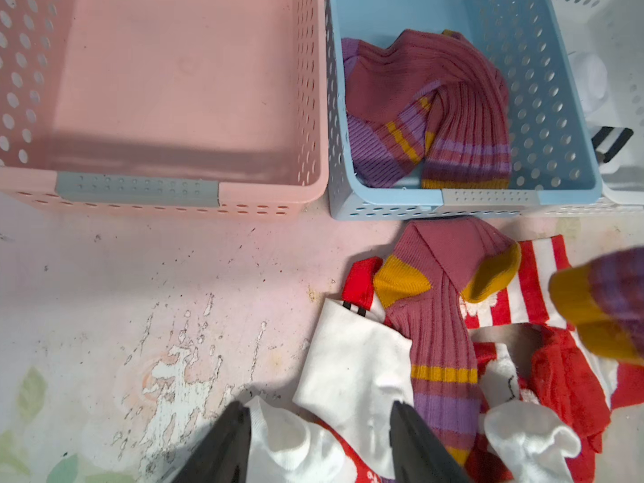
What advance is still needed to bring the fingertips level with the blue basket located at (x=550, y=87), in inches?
9.1
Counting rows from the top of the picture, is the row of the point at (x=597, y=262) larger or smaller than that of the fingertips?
Smaller.
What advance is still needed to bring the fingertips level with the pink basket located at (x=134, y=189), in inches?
3.6
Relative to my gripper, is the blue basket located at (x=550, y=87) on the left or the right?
right
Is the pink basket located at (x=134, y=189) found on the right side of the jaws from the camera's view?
No.
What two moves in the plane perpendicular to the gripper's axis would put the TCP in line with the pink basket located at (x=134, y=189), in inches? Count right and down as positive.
(-3.9, -1.4)
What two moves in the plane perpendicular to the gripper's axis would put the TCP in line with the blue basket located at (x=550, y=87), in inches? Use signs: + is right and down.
(8.1, -3.0)
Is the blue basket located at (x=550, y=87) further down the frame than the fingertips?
No.
